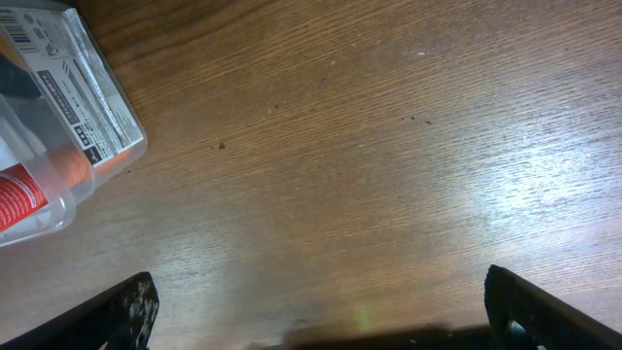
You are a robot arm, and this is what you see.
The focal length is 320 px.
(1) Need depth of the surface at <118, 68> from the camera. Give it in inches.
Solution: That's 9.0 inches.
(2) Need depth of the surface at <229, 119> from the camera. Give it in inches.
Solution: That's 9.1 inches.
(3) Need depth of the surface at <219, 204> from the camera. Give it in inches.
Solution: That's 10.5 inches.
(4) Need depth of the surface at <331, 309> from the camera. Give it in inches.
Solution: That's 11.8 inches.
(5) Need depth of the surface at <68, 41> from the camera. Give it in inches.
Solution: That's 7.6 inches.
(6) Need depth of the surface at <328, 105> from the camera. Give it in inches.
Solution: That's 8.6 inches.
